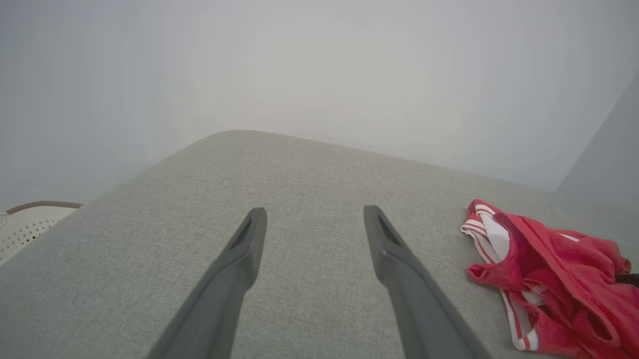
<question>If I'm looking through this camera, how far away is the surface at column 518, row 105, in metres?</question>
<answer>0.566 m.</answer>
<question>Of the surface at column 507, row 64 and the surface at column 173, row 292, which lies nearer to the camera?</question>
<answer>The surface at column 173, row 292.</answer>
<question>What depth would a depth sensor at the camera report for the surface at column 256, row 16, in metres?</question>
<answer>0.549 m.</answer>
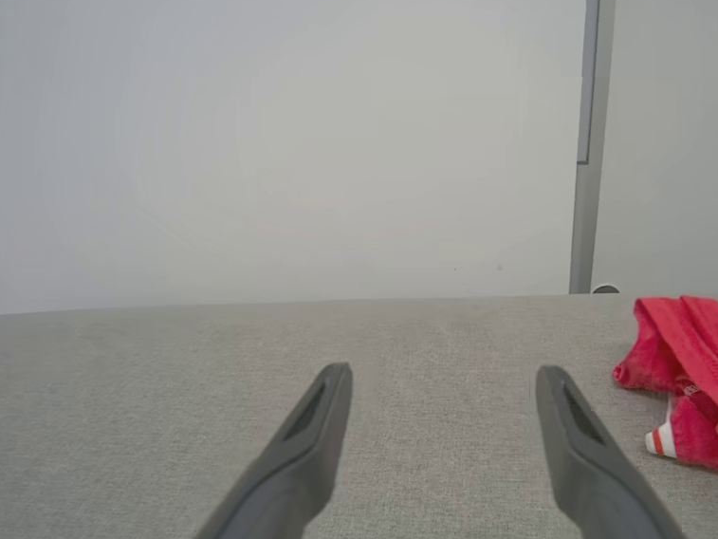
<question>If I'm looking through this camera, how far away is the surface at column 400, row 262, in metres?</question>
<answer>0.659 m.</answer>
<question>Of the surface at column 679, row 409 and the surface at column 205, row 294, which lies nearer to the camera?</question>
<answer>The surface at column 679, row 409.</answer>
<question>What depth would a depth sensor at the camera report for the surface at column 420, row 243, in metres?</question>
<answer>0.641 m.</answer>
